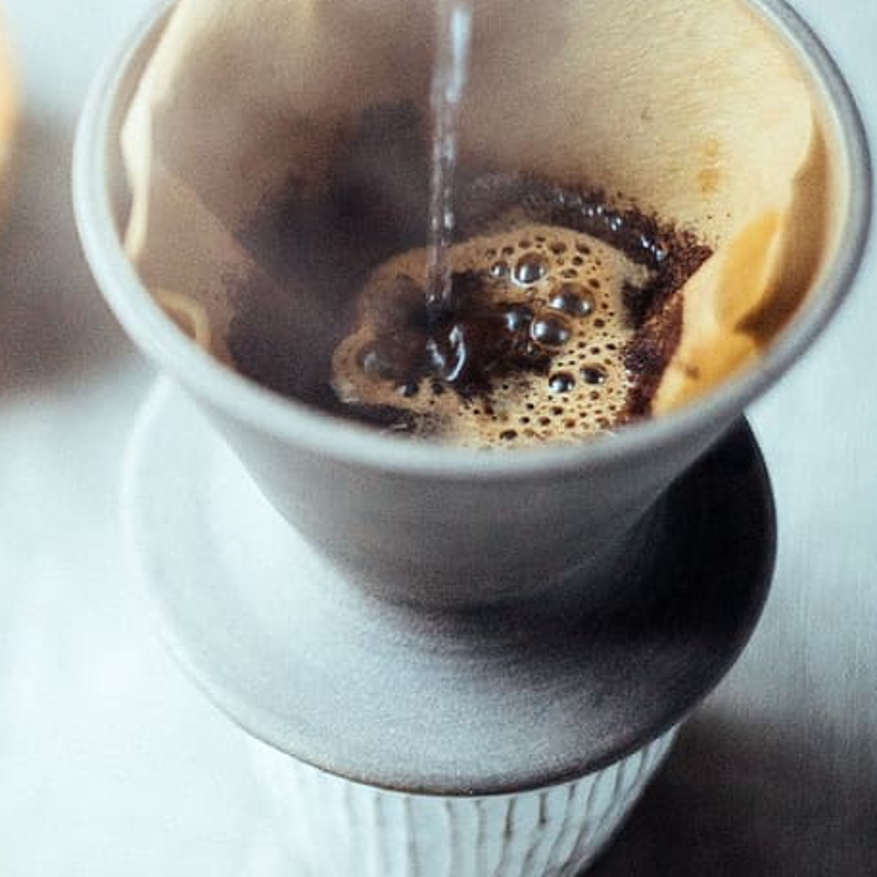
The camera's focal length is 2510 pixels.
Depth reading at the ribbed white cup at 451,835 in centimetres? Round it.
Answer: 43
